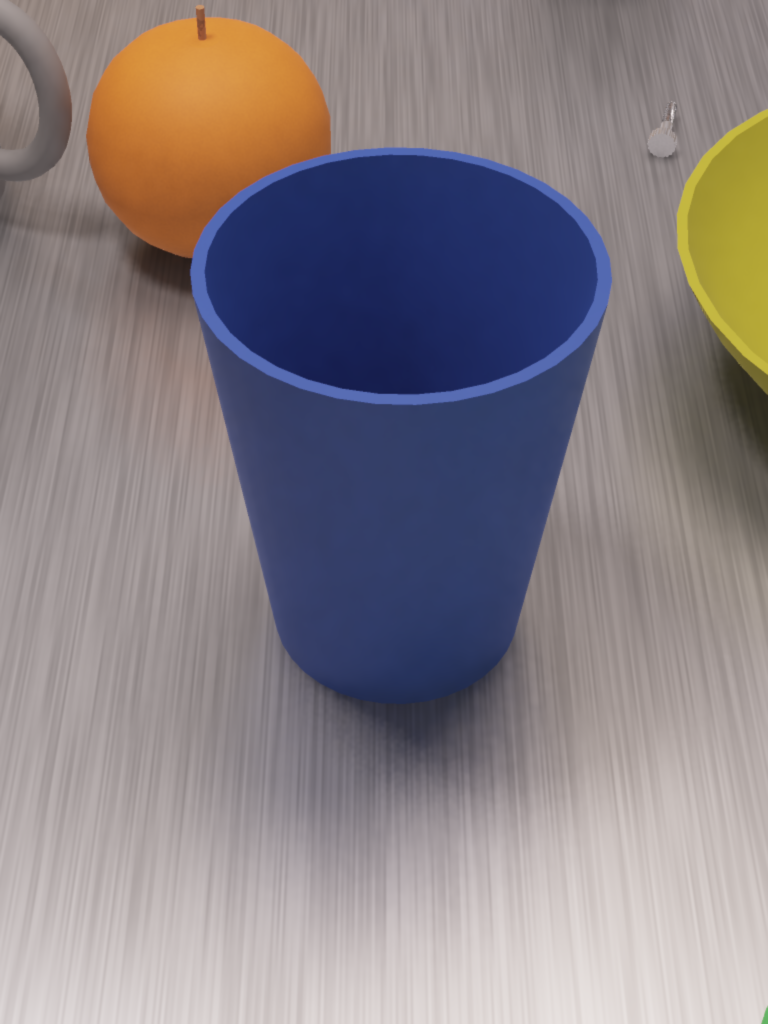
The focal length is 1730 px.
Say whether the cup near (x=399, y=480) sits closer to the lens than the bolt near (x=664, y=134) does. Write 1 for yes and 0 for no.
1
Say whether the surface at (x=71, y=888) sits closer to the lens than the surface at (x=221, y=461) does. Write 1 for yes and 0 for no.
1
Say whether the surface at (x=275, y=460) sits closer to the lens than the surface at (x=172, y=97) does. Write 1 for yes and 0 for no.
1
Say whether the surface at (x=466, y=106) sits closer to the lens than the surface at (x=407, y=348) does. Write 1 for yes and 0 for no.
0
